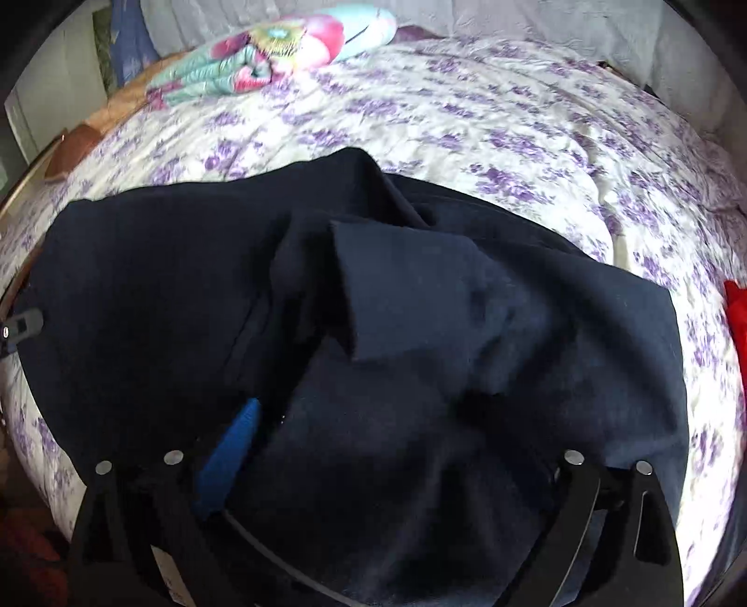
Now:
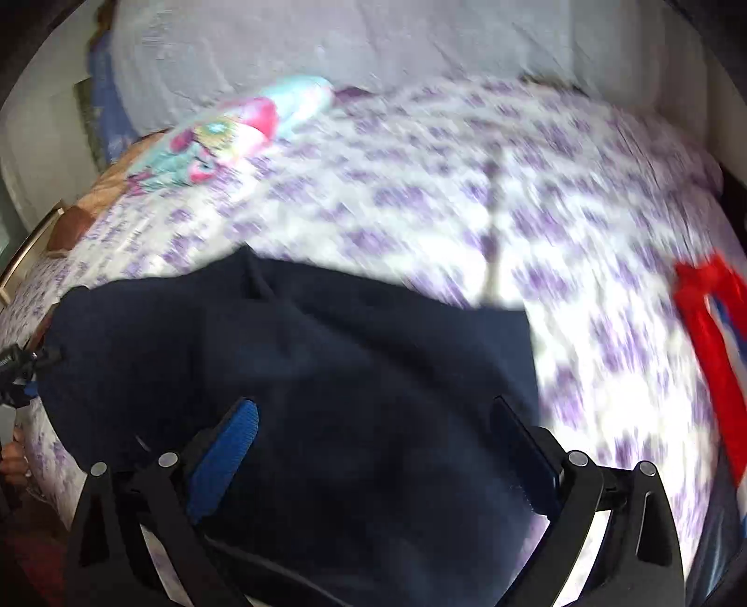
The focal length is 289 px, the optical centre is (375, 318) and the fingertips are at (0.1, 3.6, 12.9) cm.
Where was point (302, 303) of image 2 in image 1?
[478, 239]
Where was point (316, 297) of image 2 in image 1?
[488, 233]
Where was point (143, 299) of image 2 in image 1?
[178, 204]
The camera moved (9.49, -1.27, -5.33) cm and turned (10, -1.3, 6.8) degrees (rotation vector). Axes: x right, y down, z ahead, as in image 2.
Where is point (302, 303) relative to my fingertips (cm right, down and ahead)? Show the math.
Match in image 1: (478, 239)
Lens distortion: small
With the camera's turn undone = (478, 239) rotated by (-10, 1.3, -6.8) degrees = (475, 279)
Disparity in x = 475 - 302 = 173 px
Pixels from centre = 475 - 375 = 100 px
Depth = (focal length · move right - pixels from centre · move ahead) / disparity = (289 · 9.49 - 100 · (-5.33)) / 173 = (2742.61 - (-533)) / 173 = 3275.61 / 173 = 18.9 cm
Right of the camera = (x - centre x) · depth / focal length = (302 - 375) · 18.9 / 289 = -4.8 cm
Down from the camera = (y - centre y) · depth / focal length = (303 - 318) · 18.9 / 289 = -1.0 cm
Offset = (right, down, depth) - fingertips = (-4.8, -1.0, 18.9) - (0.1, 3.6, 12.9) = (-4.9, -4.6, 6.0) cm
Between the fingers? no
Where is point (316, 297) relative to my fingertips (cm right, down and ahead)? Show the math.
Match in image 1: (488, 233)
Lens distortion: small
With the camera's turn undone = (488, 233) rotated by (-10, 1.3, -6.8) degrees = (483, 272)
Disparity in x = 483 - 316 = 167 px
Pixels from centre = 483 - 375 = 108 px
Depth = (focal length · move right - pixels from centre · move ahead) / disparity = (289 · 9.49 - 108 · (-5.33)) / 167 = (2742.61 - (-575.64)) / 167 = 3318.25 / 167 = 19.9 cm
Right of the camera = (x - centre x) · depth / focal length = (316 - 375) · 19.9 / 289 = -4.1 cm
Down from the camera = (y - centre y) · depth / focal length = (297 - 318) · 19.9 / 289 = -1.4 cm
Offset = (right, down, depth) - fingertips = (-4.1, -1.4, 19.9) - (0.1, 3.6, 12.9) = (-4.2, -5.0, 7.0) cm
Between the fingers? no
